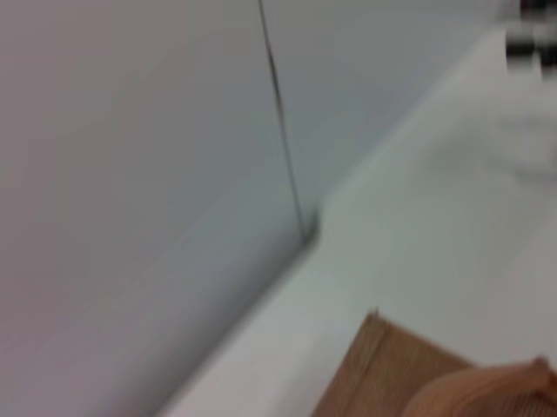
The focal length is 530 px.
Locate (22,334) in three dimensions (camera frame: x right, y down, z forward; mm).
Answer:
(-155, 77, 331)

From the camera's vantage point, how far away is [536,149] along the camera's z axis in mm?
569

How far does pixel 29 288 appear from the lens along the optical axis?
1.061ft

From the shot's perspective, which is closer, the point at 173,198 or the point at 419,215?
the point at 173,198

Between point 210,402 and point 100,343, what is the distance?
99 millimetres

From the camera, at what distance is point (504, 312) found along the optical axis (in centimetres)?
43.2

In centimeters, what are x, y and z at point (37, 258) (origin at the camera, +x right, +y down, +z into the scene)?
(-14.1, 2.9, 32.1)

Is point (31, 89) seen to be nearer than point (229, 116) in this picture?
Yes

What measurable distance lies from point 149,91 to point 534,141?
43.4cm

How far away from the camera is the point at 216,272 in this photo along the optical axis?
1.510 ft

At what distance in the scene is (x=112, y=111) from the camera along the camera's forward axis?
1.063 ft

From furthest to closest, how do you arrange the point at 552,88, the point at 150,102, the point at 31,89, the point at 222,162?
the point at 552,88
the point at 222,162
the point at 150,102
the point at 31,89

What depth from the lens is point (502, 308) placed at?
435 millimetres

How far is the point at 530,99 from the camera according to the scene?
63.6cm

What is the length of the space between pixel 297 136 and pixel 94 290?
0.224 m

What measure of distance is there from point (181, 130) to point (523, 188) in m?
0.353

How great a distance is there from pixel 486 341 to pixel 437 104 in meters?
0.343

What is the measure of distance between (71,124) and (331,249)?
0.286 meters

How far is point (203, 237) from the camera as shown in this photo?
1.415 ft

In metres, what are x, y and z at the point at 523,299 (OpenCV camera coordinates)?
(0.205, 0.073, 0.438)

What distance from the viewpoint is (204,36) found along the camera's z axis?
35.9cm

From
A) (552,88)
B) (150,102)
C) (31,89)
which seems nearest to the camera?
(31,89)

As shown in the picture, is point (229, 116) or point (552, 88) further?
point (552, 88)
